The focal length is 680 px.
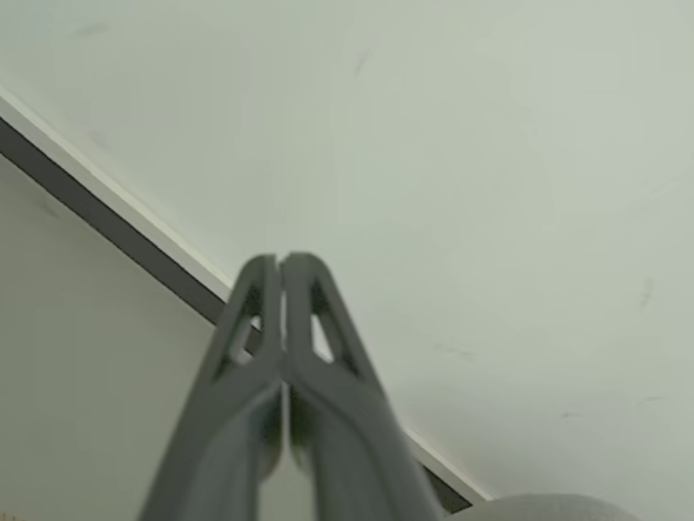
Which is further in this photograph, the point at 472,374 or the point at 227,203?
the point at 472,374

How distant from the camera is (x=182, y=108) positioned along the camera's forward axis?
2.252 ft

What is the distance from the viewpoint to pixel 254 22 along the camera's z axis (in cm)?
63.0

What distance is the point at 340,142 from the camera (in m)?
0.71

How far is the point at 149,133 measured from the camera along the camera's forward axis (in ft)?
2.31

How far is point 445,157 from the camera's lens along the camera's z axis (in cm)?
71.7

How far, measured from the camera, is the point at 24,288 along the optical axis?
662 mm

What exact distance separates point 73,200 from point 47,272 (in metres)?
0.10

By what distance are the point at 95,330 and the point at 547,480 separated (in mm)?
698

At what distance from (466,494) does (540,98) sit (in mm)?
622

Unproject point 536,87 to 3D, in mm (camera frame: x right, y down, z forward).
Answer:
(183, -169, 667)

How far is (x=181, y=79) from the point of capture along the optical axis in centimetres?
66.7

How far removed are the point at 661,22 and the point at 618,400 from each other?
50.3 cm

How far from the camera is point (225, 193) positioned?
750 mm

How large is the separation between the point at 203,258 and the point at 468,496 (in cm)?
55.2

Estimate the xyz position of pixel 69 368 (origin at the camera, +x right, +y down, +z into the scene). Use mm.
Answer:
(-281, 111, 660)

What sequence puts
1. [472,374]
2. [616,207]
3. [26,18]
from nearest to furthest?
[26,18] → [616,207] → [472,374]

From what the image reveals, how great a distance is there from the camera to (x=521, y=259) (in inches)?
31.20

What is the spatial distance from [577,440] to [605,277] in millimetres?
287

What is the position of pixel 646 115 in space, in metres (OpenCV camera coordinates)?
(0.291, -0.143, 0.681)

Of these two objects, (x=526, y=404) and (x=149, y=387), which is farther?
(x=526, y=404)

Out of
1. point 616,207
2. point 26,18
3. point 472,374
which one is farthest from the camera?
point 472,374
